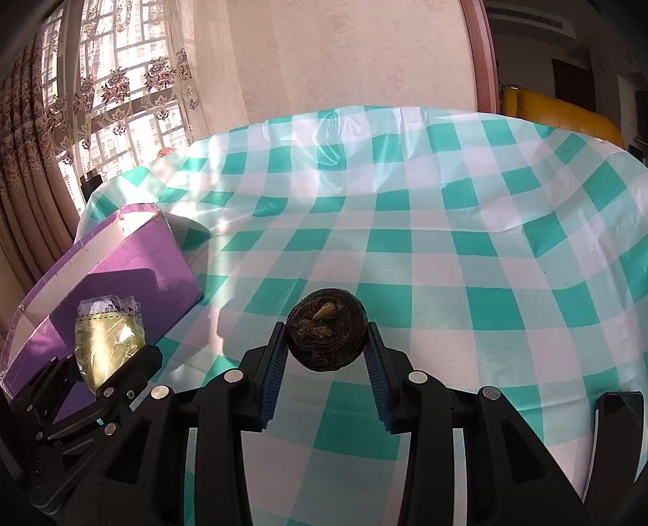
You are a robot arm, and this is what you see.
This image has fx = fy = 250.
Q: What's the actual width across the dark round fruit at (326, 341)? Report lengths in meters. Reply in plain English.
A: I'd say 0.038 meters.
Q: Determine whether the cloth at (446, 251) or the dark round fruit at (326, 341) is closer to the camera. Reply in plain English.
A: Should be the dark round fruit.
